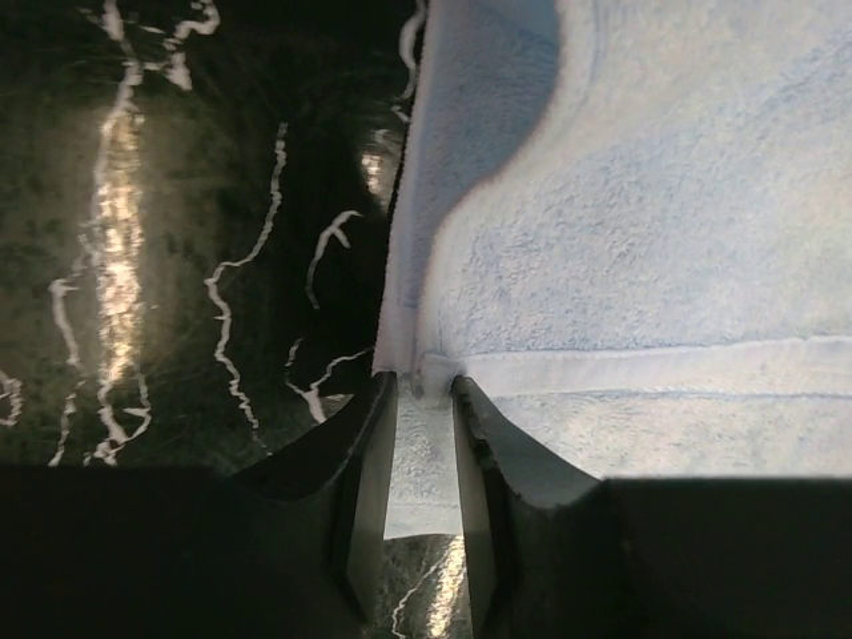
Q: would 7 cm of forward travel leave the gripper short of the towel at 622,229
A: Nope
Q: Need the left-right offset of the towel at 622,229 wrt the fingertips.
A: Should be 5.8 cm to the right.
